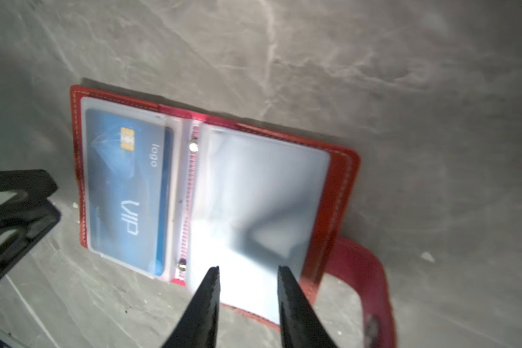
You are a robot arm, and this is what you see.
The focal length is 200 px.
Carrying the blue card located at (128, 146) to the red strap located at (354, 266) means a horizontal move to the right in the frame.
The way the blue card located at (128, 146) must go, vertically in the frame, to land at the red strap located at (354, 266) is down.
